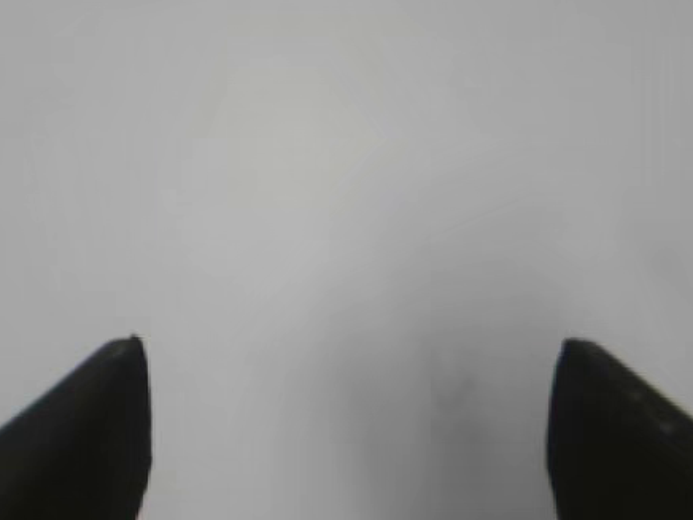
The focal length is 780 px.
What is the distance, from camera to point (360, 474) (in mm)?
341

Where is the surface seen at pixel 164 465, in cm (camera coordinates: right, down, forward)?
(-7.8, 8.8, 34.5)

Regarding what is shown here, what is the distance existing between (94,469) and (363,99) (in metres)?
0.269

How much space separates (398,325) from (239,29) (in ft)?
0.499

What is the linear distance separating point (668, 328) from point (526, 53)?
13.3 cm

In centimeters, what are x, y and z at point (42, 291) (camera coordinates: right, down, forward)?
(-13.6, 1.4, 35.0)

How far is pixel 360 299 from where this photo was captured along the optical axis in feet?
1.128

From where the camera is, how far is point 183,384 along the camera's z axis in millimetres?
346

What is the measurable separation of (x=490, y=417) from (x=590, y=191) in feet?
0.348

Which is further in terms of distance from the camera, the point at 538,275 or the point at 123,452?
the point at 538,275

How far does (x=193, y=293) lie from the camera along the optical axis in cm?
34.7

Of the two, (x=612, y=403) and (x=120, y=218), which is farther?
(x=120, y=218)

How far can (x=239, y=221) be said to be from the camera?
1.140 feet

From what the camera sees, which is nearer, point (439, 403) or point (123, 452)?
point (123, 452)

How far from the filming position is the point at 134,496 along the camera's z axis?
0.116m

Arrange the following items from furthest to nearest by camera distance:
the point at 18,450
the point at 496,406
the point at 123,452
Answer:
the point at 496,406 > the point at 123,452 > the point at 18,450

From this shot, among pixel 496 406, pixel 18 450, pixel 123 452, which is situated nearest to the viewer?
pixel 18 450

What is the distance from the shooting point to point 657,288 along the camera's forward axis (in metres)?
0.339

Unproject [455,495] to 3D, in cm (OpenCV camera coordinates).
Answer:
(4.5, 9.8, 33.9)

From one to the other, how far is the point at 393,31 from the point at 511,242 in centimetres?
10.8

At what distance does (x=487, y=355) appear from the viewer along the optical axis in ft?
1.118

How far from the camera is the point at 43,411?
0.096m

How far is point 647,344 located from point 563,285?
0.137 ft
